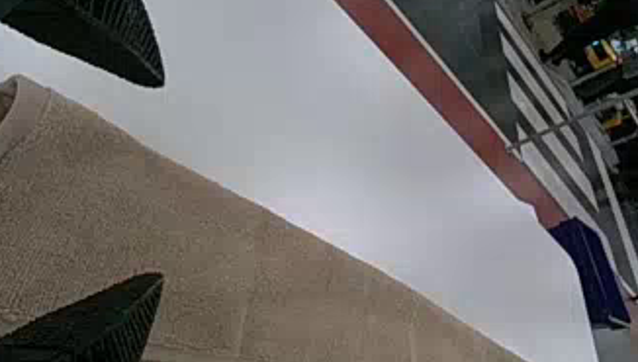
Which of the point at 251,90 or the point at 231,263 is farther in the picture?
the point at 251,90

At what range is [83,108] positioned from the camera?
0.278 m

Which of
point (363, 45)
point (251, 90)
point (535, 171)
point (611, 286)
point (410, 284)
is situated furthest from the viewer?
point (535, 171)

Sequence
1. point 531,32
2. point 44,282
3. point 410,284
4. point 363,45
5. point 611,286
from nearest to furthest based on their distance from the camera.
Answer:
1. point 44,282
2. point 410,284
3. point 363,45
4. point 611,286
5. point 531,32

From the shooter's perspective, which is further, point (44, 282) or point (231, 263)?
point (231, 263)

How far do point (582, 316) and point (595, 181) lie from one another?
19.748ft

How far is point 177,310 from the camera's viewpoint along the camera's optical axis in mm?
276

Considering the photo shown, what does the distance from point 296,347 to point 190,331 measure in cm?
9.2

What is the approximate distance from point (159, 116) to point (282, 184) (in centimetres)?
12.3

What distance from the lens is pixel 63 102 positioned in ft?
0.882

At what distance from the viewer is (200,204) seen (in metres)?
0.320

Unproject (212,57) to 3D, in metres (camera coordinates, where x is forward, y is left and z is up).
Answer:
(0.393, 0.099, 0.114)

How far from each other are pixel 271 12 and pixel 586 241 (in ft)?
7.504

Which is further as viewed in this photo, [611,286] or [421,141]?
[611,286]

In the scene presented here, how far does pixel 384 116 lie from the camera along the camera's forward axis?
22.80 inches

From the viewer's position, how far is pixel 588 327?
32.84 inches

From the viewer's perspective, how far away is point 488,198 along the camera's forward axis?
0.727m

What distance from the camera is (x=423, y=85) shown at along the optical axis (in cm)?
289.1

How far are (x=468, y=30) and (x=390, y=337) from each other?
4.453 metres

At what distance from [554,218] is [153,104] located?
4.219 m

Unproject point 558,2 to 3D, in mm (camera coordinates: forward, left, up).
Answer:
(6225, -3584, 2666)

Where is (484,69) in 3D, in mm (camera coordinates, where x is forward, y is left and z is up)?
(4126, -1625, 1097)

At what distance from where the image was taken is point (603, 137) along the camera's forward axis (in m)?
6.937
